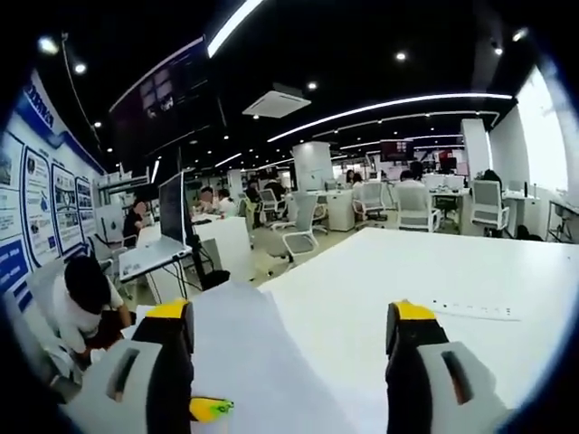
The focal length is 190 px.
I want to know how far the spot at (378,205) is from the camera. Report lengths in m. Return JSON.
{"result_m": 3.29}
I'm trying to tell which is farther from the camera, the spot at (146,282) or the spot at (374,312). Return JSON.
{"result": "spot at (146,282)"}
how far between the spot at (278,267) and the spot at (429,289)
Report lengths in m. Return JSON.
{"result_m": 2.14}
Is the spot at (388,114) nearer to the camera than the spot at (429,289), or the other way round? Return JSON.
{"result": "spot at (429,289)"}
How far is the spot at (278,267) from me, looking through this camera? Report lengths in m. Return JSON.
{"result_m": 2.42}
Give the depth of the spot at (169,259) relative to the camera. Report lengths in m. Return JSON.
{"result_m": 0.49}
